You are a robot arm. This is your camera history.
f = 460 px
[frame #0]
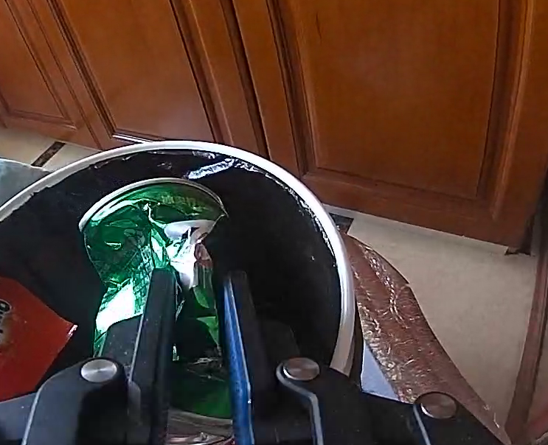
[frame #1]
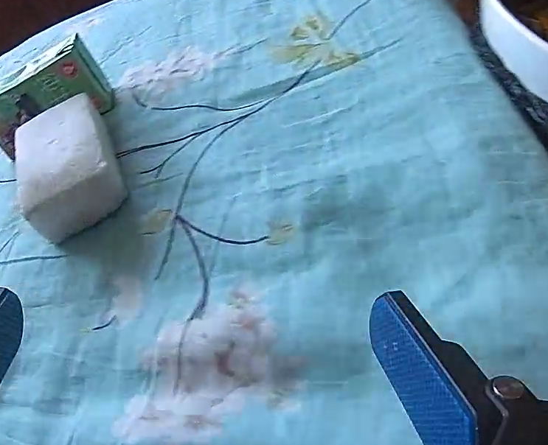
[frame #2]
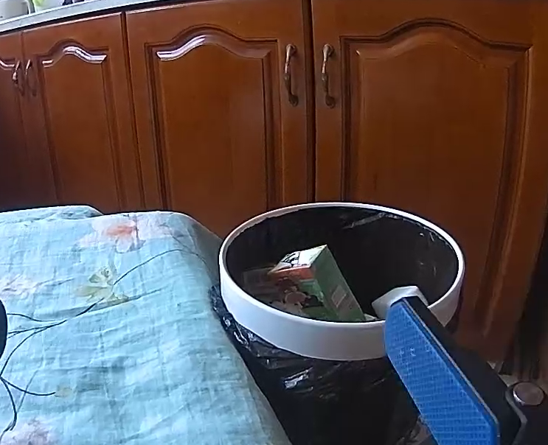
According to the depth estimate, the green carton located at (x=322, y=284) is 36.6 cm from the camera.
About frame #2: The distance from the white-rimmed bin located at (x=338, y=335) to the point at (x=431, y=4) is 59.0 cm.
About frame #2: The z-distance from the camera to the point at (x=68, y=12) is 97.4 cm.
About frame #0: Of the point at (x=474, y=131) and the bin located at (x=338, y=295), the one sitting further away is the point at (x=474, y=131).
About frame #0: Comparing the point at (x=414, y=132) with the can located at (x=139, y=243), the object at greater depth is the point at (x=414, y=132).
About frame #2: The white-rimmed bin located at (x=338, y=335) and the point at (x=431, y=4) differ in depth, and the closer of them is the white-rimmed bin located at (x=338, y=335).
